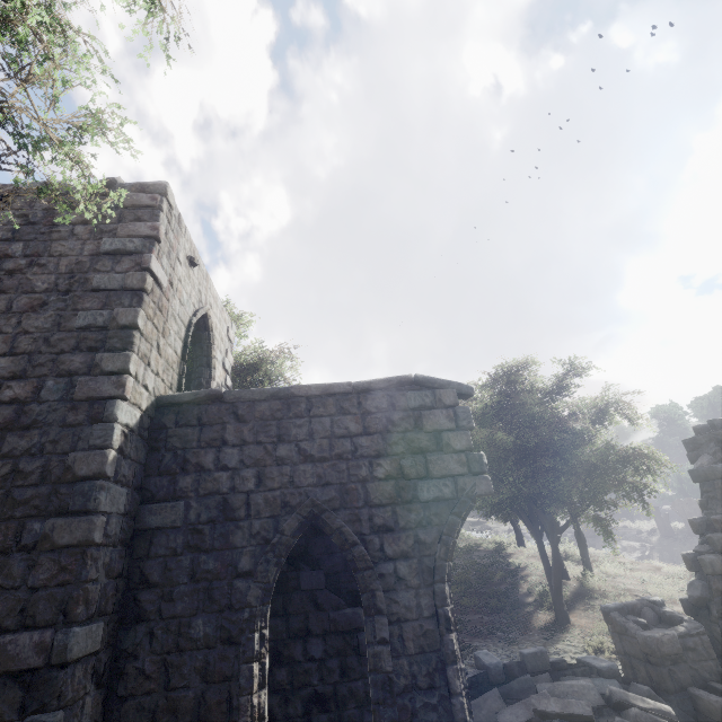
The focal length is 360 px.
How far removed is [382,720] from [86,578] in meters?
4.38

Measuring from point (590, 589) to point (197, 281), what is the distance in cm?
1942

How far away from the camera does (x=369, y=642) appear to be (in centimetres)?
543

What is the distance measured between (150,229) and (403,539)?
7468 millimetres

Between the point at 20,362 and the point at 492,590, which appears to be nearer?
the point at 20,362

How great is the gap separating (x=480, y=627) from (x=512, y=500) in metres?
5.01

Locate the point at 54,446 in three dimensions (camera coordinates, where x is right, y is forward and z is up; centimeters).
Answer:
(-443, 522, -123)

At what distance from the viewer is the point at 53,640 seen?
4.20m

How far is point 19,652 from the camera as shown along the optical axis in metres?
4.13

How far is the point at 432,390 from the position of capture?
7.23 m

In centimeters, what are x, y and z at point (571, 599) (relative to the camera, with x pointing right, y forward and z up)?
(892, 1530, -1011)

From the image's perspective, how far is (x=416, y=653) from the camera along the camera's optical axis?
5.30 meters

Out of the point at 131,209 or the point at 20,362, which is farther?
the point at 131,209

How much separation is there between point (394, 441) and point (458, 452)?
1.21 m

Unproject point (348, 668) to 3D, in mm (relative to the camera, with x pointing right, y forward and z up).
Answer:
(-268, 7465, -6357)

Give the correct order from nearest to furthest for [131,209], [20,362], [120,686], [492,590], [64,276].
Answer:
[120,686], [20,362], [64,276], [131,209], [492,590]

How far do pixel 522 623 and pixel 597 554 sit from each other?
11.0 m

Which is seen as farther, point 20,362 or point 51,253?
point 51,253

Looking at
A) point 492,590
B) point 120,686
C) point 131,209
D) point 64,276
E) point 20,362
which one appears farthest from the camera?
point 492,590

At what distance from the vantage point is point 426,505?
624cm

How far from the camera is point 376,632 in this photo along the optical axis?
5348mm

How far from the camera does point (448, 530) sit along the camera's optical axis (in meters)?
6.03

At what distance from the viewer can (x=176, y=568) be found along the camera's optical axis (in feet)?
18.3
